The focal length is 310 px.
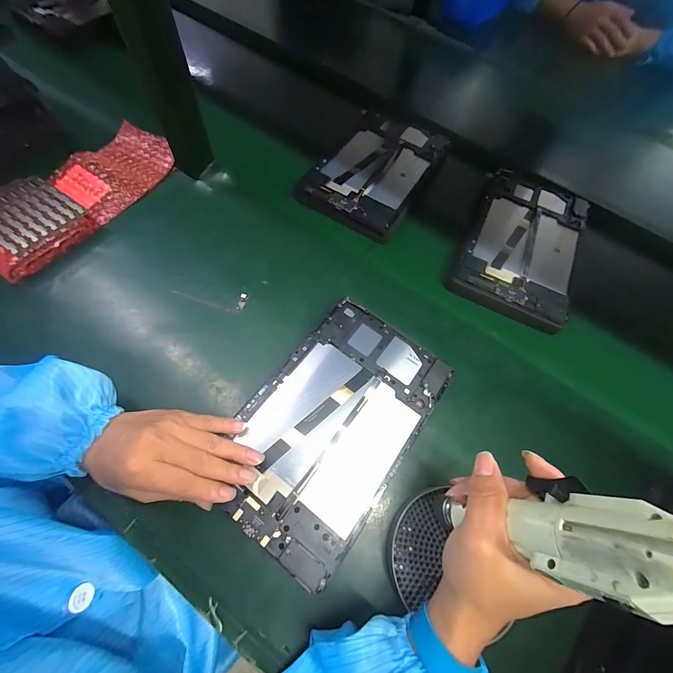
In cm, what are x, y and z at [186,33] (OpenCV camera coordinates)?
(-31.5, -63.8, 65.4)

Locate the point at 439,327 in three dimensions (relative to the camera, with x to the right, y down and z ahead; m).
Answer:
(0.129, -0.011, 0.389)

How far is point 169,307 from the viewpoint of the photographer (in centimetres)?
36.7

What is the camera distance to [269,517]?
26.4cm

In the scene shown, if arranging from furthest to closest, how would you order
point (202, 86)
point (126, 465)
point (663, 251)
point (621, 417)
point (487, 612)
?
point (202, 86) → point (663, 251) → point (621, 417) → point (126, 465) → point (487, 612)

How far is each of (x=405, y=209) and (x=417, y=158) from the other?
102mm

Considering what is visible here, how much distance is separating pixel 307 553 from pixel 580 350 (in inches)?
15.55

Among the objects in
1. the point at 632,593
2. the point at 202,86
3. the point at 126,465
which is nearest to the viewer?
the point at 632,593

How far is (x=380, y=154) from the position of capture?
48.1cm

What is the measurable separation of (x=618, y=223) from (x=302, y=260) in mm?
519

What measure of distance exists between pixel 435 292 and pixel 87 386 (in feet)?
1.275

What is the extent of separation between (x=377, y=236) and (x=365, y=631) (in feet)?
1.312

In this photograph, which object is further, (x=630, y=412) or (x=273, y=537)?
(x=630, y=412)

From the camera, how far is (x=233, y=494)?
0.867 ft

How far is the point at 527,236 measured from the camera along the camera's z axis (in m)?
0.440

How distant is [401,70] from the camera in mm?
720

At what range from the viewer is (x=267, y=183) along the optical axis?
45.5 cm

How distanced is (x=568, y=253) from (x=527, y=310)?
0.126 meters

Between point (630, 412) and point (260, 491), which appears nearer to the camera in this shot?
point (260, 491)

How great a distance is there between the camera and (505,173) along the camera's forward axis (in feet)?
1.576

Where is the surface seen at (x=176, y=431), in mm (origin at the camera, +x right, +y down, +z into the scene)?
(-135, 80, 262)

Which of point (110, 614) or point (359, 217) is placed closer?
point (110, 614)

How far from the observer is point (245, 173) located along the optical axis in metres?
0.459
